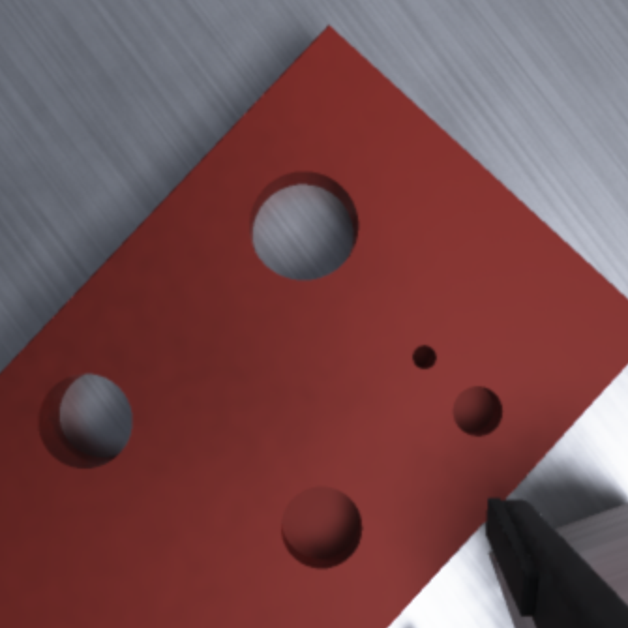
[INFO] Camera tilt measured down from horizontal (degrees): 88°
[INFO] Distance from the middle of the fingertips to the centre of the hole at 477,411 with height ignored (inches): 2.1 in
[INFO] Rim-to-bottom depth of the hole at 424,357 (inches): 0.4 in
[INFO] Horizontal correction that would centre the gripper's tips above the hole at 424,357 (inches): 1.7 in
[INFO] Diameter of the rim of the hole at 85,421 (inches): 0.9 in
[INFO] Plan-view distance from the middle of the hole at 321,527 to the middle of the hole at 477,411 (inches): 1.8 in
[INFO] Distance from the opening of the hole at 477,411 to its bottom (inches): 0.3 in
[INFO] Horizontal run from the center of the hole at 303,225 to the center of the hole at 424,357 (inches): 1.6 in
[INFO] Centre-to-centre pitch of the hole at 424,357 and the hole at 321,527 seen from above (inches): 1.8 in
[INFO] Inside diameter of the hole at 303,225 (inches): 1.0 in
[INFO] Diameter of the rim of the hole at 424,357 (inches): 0.2 in
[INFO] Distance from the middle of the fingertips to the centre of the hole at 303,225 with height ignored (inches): 2.0 in
